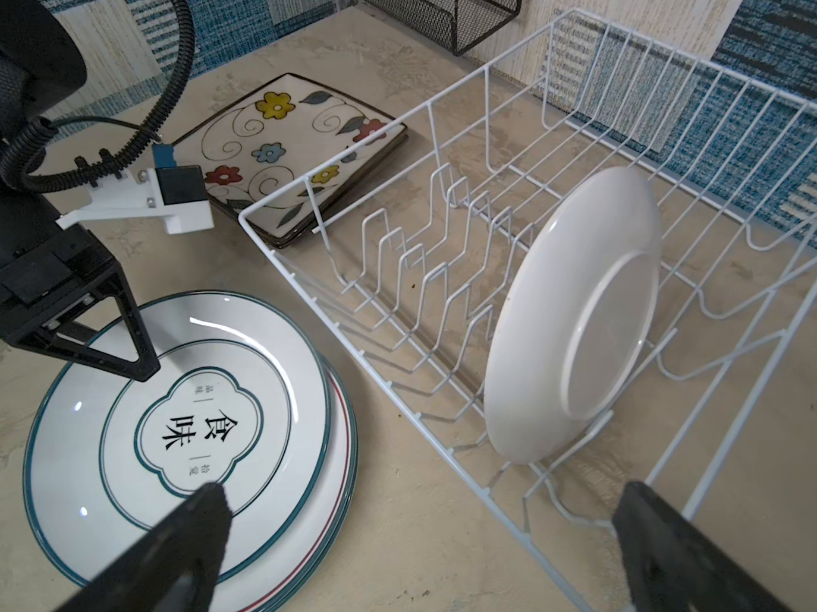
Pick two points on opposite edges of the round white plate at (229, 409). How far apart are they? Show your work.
True size ≈ 21.1 cm
Edge pixels: (28, 442), (328, 432)
Apparent size = √((328 − 28)² + (442 − 432)²) = 300 px
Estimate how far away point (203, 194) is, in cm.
29.8
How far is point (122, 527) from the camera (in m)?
0.28
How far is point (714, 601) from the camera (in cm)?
6.4
